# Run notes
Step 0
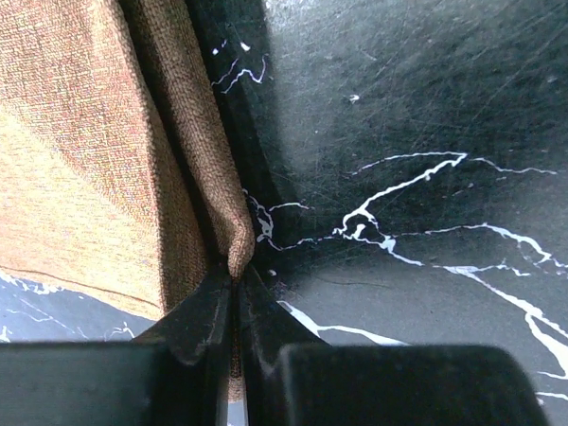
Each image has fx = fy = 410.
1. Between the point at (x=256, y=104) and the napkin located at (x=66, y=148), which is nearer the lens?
point at (x=256, y=104)
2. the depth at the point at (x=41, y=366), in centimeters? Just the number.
3.0
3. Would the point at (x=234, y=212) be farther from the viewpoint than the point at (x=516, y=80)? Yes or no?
yes
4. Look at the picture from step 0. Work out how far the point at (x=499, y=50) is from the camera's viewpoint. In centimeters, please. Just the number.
7.9
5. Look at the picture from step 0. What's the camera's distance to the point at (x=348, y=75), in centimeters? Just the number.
9.3
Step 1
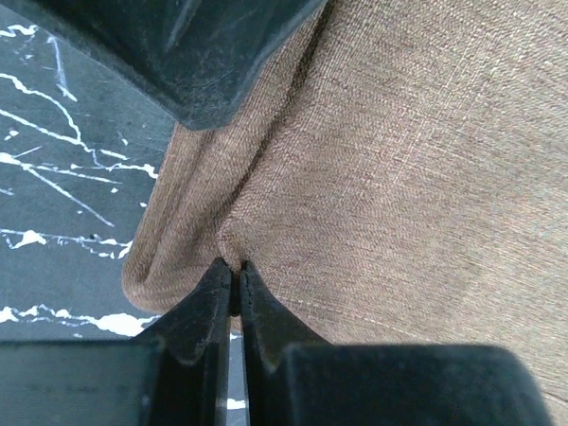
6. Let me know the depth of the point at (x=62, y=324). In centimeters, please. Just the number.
16.0
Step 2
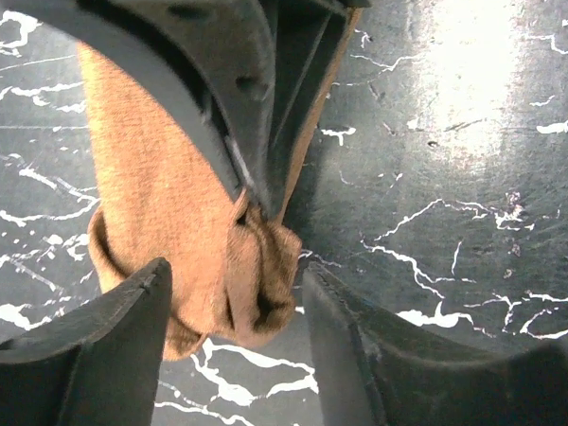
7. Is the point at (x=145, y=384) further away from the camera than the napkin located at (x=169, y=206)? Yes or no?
no
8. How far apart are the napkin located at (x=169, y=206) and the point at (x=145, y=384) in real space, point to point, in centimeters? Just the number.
12.0
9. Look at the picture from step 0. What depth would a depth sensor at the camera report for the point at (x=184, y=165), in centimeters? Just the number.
11.5
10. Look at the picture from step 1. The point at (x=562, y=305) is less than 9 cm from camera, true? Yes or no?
no
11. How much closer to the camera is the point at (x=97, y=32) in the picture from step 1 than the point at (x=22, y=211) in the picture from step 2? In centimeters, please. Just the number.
18.3
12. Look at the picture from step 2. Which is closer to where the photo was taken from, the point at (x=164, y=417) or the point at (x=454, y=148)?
point at (x=454, y=148)
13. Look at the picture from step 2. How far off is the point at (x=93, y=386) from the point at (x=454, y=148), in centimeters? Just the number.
18.3
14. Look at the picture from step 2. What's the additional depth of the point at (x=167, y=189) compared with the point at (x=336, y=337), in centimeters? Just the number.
11.4
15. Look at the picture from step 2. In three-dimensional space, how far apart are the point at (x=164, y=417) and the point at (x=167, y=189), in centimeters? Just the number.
14.8
